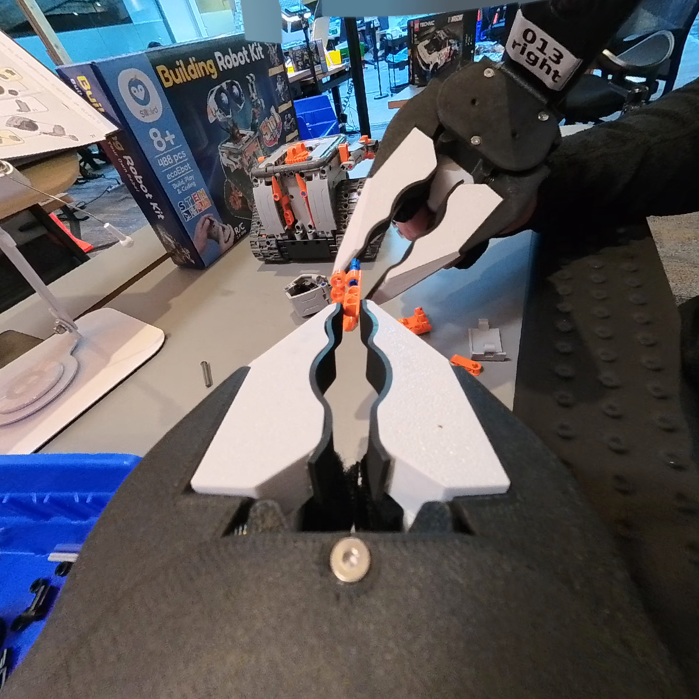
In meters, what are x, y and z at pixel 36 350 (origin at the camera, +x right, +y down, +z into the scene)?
(-0.362, -0.001, 0.375)

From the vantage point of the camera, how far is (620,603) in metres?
0.049

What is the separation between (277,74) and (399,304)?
0.452 metres

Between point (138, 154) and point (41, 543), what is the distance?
0.355 metres

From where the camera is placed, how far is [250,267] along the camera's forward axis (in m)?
0.426

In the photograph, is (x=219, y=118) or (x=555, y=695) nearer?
(x=555, y=695)

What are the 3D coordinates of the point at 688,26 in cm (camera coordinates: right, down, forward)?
(156.7, -149.7, 139.9)

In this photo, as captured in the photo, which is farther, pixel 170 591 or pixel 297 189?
pixel 297 189

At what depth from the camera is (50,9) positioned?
15.035ft

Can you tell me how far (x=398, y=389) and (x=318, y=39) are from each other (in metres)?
3.657

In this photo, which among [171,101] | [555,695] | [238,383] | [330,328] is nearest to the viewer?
[555,695]

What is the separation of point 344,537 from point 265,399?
1.61 inches

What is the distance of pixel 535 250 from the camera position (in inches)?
12.04

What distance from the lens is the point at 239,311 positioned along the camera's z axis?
361 mm

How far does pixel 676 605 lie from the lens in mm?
128

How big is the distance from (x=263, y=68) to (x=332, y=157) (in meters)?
0.270

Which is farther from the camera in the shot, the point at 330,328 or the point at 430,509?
the point at 330,328

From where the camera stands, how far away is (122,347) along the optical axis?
349 mm

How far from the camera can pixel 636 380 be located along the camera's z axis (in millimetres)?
193

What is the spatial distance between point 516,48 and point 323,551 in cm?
24.1

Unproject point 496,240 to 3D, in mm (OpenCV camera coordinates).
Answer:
(168, -126, 359)

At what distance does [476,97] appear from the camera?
0.579ft

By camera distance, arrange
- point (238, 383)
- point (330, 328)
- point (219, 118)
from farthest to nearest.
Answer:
point (219, 118), point (330, 328), point (238, 383)
